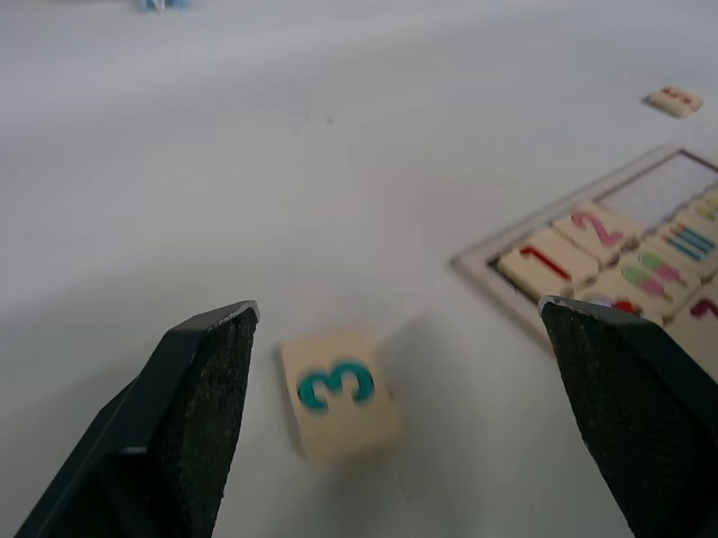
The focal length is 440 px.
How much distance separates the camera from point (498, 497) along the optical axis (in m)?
0.111

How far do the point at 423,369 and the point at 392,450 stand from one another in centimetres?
2.7

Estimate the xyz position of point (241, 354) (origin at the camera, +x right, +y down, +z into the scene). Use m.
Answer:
(-0.025, 0.018, 0.092)

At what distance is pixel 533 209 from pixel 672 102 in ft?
0.664

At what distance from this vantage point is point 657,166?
24.4 centimetres

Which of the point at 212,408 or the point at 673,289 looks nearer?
the point at 212,408

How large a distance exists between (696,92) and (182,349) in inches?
16.59

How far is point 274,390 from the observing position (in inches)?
4.84

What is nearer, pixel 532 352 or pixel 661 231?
pixel 532 352

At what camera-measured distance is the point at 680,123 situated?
0.955ft

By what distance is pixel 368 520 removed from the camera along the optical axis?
104 millimetres

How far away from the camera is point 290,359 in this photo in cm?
12.9

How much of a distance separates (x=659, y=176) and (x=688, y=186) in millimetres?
15

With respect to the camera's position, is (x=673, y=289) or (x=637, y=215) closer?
(x=673, y=289)

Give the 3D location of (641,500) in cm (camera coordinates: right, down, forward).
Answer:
(4.4, 3.6, 6.8)

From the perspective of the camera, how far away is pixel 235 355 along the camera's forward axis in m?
0.088

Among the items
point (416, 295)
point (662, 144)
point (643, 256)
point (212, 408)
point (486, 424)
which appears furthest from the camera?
point (662, 144)

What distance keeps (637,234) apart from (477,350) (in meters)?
0.108

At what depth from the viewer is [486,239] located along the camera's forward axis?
18.0 centimetres

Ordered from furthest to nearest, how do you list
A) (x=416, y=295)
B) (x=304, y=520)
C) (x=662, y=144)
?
(x=662, y=144) > (x=416, y=295) > (x=304, y=520)

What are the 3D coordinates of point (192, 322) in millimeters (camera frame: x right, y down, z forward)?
(-31, 10, 83)

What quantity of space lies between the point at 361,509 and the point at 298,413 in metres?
0.029

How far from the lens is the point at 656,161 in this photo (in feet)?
0.816
